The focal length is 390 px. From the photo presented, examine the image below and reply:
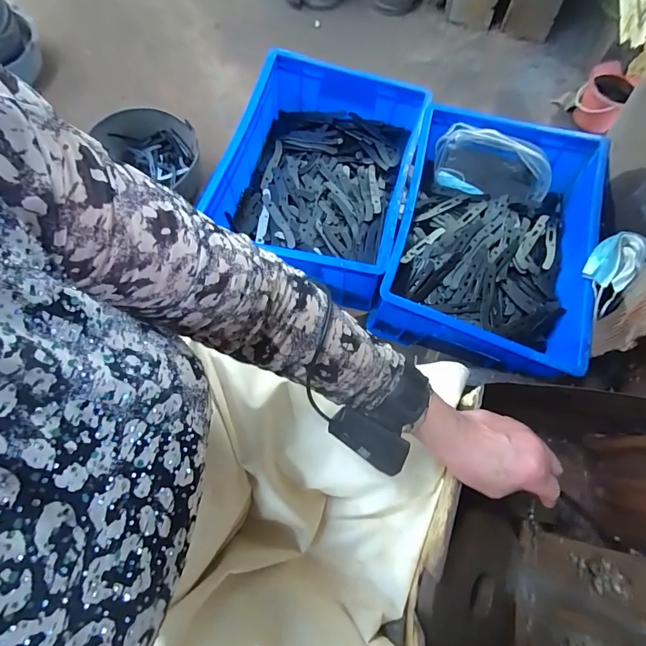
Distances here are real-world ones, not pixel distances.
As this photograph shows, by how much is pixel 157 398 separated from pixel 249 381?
202mm

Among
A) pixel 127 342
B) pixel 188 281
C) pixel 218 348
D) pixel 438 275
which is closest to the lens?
pixel 127 342

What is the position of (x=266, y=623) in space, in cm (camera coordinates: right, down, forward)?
(-5.9, 31.8, 39.9)

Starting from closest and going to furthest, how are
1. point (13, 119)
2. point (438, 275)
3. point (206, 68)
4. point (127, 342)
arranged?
1. point (13, 119)
2. point (127, 342)
3. point (438, 275)
4. point (206, 68)

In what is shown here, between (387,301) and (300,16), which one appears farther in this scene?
(300,16)

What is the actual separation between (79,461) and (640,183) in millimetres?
728

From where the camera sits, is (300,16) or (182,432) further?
(300,16)

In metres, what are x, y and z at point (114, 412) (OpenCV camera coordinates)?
(-0.110, 0.048, 0.207)

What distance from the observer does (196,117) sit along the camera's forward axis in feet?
6.343

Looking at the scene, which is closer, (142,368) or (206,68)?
(142,368)

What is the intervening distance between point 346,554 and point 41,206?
48.6cm

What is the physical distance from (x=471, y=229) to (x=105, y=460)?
0.646 meters

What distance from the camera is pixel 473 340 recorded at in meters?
0.551

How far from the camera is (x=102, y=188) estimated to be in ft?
0.682

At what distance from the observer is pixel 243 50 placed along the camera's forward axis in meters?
1.774

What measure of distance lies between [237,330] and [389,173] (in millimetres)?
554

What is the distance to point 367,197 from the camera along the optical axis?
2.346 feet

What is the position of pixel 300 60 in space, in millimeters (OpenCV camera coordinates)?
(-39, -467, 727)

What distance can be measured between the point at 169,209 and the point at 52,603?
0.682 feet

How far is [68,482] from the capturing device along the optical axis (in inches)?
7.40

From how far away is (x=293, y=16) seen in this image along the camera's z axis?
191.9 cm

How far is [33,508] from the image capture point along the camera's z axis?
180mm

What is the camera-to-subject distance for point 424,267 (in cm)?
65.9
